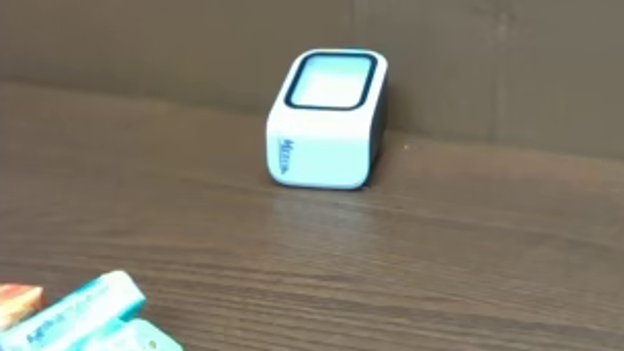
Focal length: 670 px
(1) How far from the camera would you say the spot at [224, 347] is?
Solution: Approx. 400 mm.
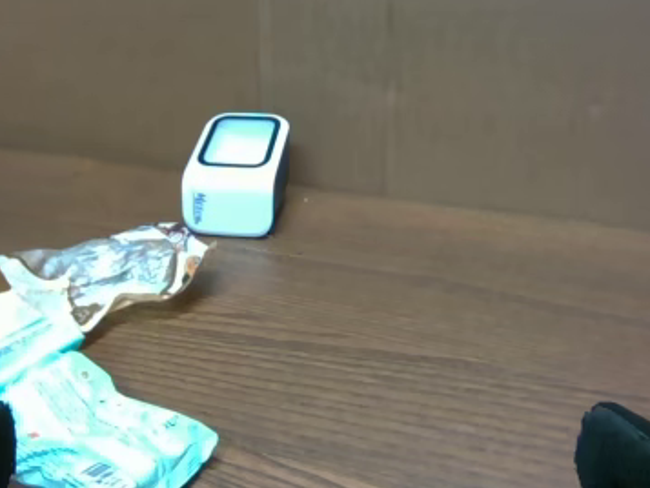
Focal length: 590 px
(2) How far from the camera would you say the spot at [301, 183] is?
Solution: Approx. 683 mm.
